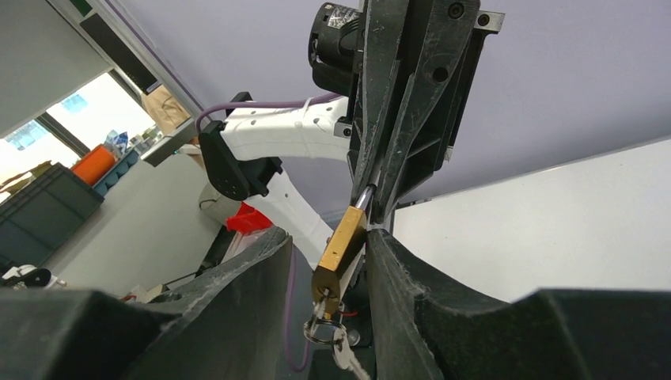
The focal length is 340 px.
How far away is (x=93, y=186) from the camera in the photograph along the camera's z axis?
7.004 feet

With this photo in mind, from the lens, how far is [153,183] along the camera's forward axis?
8.033 ft

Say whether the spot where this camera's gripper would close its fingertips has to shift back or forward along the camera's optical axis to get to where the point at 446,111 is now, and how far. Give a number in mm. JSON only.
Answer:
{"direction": "forward", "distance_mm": 49}

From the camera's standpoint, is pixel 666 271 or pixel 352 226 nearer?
pixel 352 226

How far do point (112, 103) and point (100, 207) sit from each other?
981mm

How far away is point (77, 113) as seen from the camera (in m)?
2.420

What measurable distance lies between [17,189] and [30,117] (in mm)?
640

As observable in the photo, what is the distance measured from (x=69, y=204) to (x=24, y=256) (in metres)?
0.331

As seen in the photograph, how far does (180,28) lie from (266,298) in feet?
2.440

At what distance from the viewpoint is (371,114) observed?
0.569ft

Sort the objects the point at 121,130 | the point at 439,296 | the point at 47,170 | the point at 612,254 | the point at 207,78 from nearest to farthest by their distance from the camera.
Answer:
the point at 439,296 < the point at 612,254 < the point at 207,78 < the point at 47,170 < the point at 121,130

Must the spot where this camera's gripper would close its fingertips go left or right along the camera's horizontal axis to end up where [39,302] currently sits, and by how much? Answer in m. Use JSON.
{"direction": "left", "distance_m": 0.026}

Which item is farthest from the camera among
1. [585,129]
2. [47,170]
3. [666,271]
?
[47,170]

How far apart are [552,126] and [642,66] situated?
0.507 feet

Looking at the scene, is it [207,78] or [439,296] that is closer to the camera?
[439,296]

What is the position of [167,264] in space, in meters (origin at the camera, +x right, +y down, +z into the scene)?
(-1.154, 0.527, 2.368)

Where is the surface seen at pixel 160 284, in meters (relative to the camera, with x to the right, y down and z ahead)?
(-1.144, 0.637, 2.249)

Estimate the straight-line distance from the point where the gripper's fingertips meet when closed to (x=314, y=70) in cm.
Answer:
19.4

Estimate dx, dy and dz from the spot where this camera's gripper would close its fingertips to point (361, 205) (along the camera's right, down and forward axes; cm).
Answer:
(1.5, -1.1, 0.4)

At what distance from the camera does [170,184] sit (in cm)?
255.6

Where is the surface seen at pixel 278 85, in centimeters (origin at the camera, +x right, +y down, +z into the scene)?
(-11.4, -21.7, 72.1)

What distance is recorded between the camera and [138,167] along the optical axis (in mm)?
2398

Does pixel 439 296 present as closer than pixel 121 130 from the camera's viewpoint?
Yes

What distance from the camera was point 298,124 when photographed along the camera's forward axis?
14.61 inches

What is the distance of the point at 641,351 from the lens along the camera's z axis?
0.098 feet

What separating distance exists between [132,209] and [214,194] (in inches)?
23.28

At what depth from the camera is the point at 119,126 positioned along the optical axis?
263.9 cm
